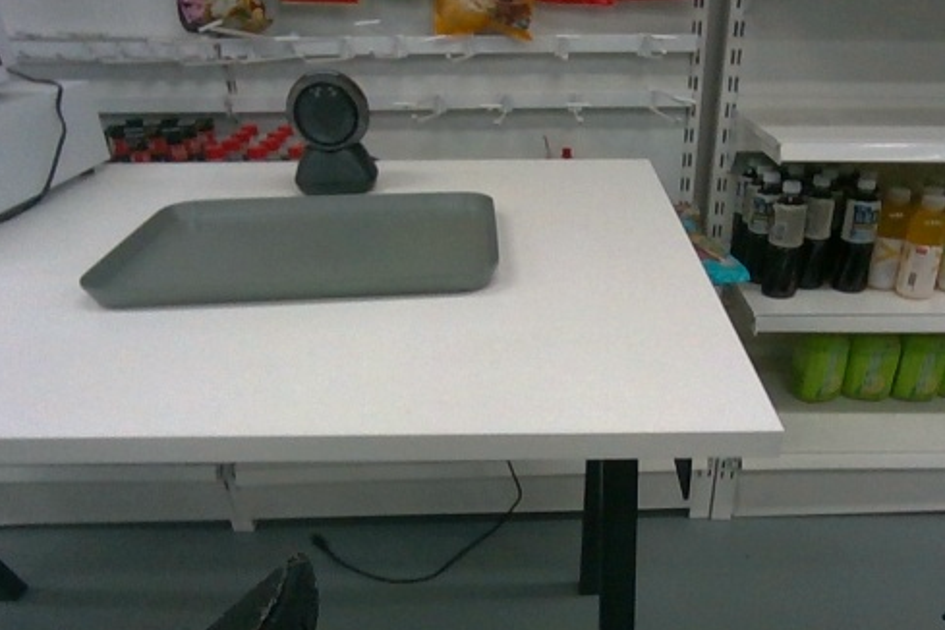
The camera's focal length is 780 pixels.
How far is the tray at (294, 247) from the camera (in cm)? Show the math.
Physical size ≈ 35.2 cm
Edge pixels: (106, 256), (496, 239)
Size in the image = √((496 − 106)² + (256 − 239)²) = 390 px
Depth = focal length × physical size ÷ size in the image = 780 × 35.2 ÷ 390 = 70.4 cm
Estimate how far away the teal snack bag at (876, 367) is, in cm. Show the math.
Physical size ≈ 10.4 cm
Edge pixels: (846, 361), (896, 371)
Size in the image = √((896 − 846)² + (371 − 361)²) = 51 px
Depth = focal length × physical size ÷ size in the image = 780 × 10.4 ÷ 51 = 159.1 cm
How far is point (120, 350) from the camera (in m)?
0.568
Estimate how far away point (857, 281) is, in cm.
144.4
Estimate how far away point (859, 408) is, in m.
1.580
